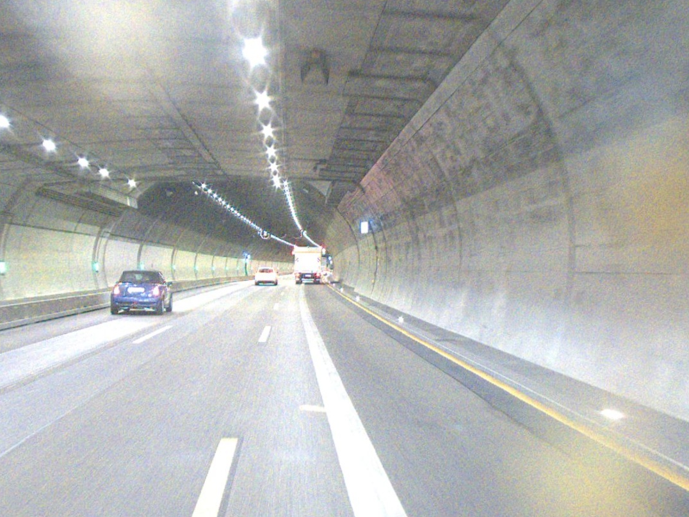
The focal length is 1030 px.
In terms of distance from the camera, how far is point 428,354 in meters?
19.2

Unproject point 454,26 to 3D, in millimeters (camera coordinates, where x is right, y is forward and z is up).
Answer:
(1666, 15625, 3324)

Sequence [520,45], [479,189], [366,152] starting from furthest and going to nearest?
[366,152] → [479,189] → [520,45]

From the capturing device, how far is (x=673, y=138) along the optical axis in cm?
1110

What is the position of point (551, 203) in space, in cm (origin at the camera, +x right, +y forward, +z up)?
(329, 1650, 84)

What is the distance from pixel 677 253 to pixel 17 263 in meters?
36.8

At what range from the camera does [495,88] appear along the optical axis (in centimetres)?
1696

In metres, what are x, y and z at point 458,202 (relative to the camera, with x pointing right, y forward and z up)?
(2.71, 24.79, 1.29)

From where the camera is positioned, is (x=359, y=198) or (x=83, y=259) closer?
(x=359, y=198)

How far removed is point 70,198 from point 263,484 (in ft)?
141

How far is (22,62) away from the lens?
1952 centimetres

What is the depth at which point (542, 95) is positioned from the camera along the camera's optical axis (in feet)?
49.5

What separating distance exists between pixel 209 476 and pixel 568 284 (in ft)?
29.3

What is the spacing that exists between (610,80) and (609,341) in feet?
10.3

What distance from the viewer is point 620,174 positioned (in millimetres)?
13019

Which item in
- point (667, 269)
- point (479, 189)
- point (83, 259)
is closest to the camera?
point (667, 269)

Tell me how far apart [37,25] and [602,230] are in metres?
9.48

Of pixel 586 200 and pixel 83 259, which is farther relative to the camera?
pixel 83 259

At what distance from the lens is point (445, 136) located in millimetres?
22564

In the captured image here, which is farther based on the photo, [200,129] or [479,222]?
[200,129]

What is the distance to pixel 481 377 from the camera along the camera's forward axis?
15099 millimetres

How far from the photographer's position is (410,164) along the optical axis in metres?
29.2

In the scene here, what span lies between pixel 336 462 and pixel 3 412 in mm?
4428
